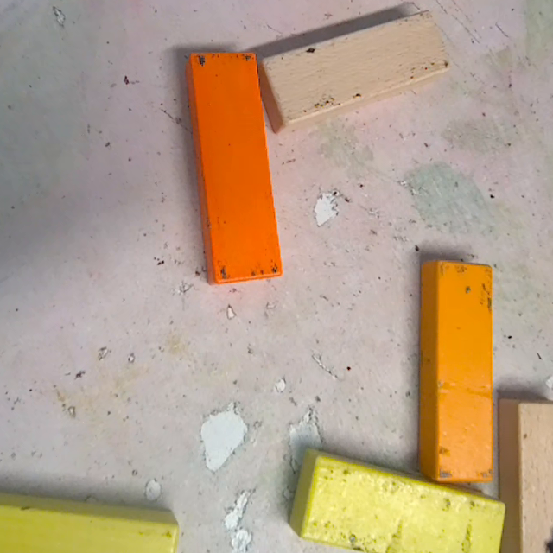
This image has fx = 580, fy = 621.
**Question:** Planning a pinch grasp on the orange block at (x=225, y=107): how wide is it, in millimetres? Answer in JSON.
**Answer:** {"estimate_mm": 28}

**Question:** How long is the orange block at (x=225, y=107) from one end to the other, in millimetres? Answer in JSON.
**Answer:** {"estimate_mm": 86}

